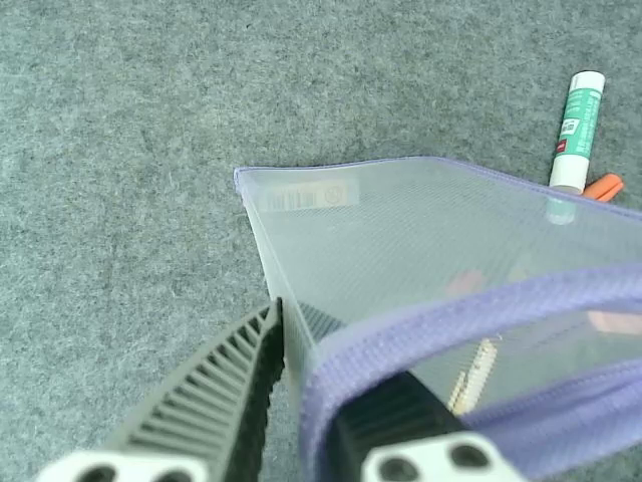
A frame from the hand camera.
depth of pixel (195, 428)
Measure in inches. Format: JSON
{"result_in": 3.3}
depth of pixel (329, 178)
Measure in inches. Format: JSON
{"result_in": 10.5}
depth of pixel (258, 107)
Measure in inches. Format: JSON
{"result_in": 11.5}
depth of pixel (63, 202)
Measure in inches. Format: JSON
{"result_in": 10.6}
